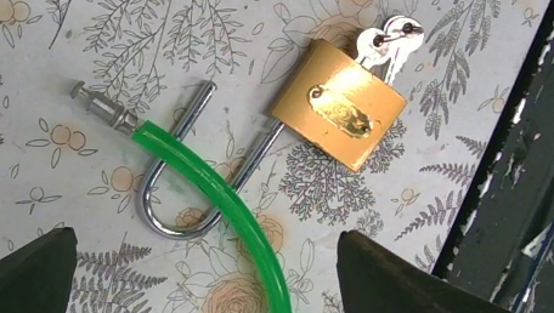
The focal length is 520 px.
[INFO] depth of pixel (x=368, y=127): 10.7 in
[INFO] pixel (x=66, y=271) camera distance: 5.3 in
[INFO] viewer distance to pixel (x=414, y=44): 11.0 in
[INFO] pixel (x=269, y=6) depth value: 10.2 in
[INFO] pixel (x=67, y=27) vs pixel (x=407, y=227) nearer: pixel (x=67, y=27)
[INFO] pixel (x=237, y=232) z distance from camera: 10.4 in
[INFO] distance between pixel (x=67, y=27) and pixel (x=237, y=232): 5.0 in
